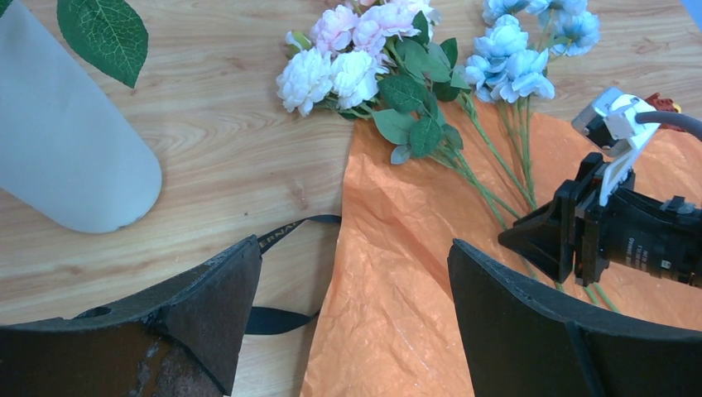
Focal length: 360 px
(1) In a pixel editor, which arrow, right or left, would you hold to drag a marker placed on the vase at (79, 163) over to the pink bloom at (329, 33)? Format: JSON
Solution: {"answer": "right"}
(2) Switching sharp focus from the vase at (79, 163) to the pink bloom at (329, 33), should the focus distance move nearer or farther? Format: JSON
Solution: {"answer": "farther"}
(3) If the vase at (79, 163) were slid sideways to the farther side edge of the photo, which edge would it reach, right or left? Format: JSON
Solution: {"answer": "right"}
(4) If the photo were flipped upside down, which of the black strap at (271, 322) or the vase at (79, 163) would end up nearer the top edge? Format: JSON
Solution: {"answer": "the black strap"}
